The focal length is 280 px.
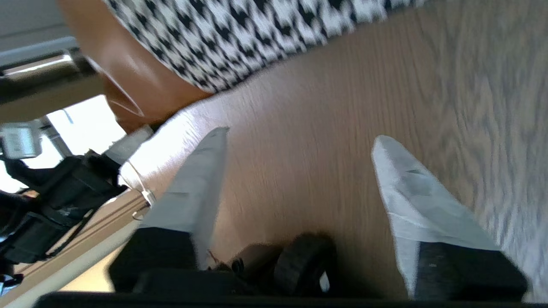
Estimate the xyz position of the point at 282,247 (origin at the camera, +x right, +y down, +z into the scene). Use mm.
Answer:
(15, 228, 675)

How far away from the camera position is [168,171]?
102.7cm

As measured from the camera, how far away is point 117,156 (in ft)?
1.149

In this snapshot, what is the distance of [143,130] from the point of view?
0.362 meters

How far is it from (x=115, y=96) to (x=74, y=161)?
0.094 meters

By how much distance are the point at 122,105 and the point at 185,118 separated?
0.329 m

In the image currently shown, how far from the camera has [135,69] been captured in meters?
0.297

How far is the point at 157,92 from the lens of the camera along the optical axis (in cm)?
31.8

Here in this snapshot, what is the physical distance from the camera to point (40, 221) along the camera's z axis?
12.64 inches

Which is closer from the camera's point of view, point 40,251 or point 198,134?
point 40,251

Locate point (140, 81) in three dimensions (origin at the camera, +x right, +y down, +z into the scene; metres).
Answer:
(-0.154, -0.082, 0.310)

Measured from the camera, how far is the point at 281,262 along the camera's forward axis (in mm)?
493

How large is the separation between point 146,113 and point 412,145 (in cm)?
32.4

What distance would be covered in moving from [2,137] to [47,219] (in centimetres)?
10.4

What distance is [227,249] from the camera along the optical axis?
997mm

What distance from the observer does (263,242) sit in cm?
74.2

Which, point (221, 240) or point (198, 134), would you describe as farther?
point (221, 240)

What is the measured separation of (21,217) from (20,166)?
5.9 centimetres

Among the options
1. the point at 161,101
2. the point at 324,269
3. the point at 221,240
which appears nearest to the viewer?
the point at 161,101

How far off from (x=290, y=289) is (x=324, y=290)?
0.099m

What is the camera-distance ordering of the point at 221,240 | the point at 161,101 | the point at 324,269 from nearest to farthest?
1. the point at 161,101
2. the point at 324,269
3. the point at 221,240

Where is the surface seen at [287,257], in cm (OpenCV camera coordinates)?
(2.0, 18.4, 49.3)
